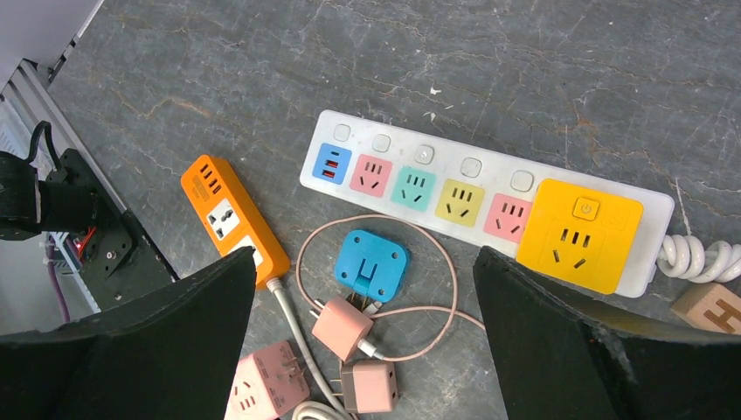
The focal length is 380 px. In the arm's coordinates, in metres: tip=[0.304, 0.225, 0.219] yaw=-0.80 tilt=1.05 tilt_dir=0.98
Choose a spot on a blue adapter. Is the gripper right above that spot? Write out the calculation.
Blue adapter: pixel (371, 264)
Going straight down, the gripper lands at: (443, 258)
Error right in the picture: about -0.064 m
Error up in the picture: about -0.006 m
Picture right, in the arm's axes = (cos(yaw), sin(yaw)) = (cos(-0.80), sin(-0.80)) = (0.697, -0.717)
Picture up, in the arm's axes = (-sin(yaw), cos(yaw)) = (0.717, 0.697)
Move = error right * picture right + error up * picture up = -0.064 * (0.697, -0.717) + (-0.006) * (0.717, 0.697) = (-0.049, 0.042) m
New position = tip + move = (0.304, 0.225) + (-0.049, 0.042) = (0.255, 0.267) m
Length of the move = sqrt((-0.049)^2 + 0.042^2) = 0.065 m
Lined up (within 0.02 m)? 0.065 >= 0.02, so no
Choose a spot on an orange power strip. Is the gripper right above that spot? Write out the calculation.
Orange power strip: pixel (230, 216)
Going straight down, the gripper lands at: (443, 258)
Error right in the picture: about -0.218 m
Error up in the picture: about 0.043 m
Picture right, in the arm's axes = (cos(yaw), sin(yaw)) = (cos(-0.80), sin(-0.80)) = (0.697, -0.717)
Picture up, in the arm's axes = (-sin(yaw), cos(yaw)) = (0.717, 0.697)
Move = error right * picture right + error up * picture up = -0.218 * (0.697, -0.717) + 0.043 * (0.717, 0.697) = (-0.121, 0.186) m
New position = tip + move = (0.304, 0.225) + (-0.121, 0.186) = (0.183, 0.411) m
Length of the move = sqrt((-0.121)^2 + 0.186^2) = 0.222 m
Lined up (within 0.02 m)? 0.222 >= 0.02, so no
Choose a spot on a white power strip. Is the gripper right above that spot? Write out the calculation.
White power strip: pixel (436, 161)
Going straight down, the gripper lands at: (443, 258)
Error right in the picture: about 0.000 m
Error up in the picture: about 0.082 m
Picture right, in the arm's axes = (cos(yaw), sin(yaw)) = (cos(-0.80), sin(-0.80)) = (0.697, -0.717)
Picture up, in the arm's axes = (-sin(yaw), cos(yaw)) = (0.717, 0.697)
Move = error right * picture right + error up * picture up = 0.000 * (0.697, -0.717) + 0.082 * (0.717, 0.697) = (0.059, 0.057) m
New position = tip + move = (0.304, 0.225) + (0.059, 0.057) = (0.363, 0.282) m
Length of the move = sqrt(0.059^2 + 0.057^2) = 0.082 m
Lined up (within 0.02 m)? 0.082 >= 0.02, so no
